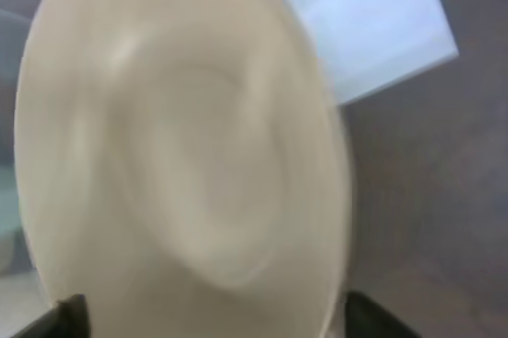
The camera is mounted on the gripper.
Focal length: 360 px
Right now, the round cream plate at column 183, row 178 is 11 centimeters from the gripper tips.
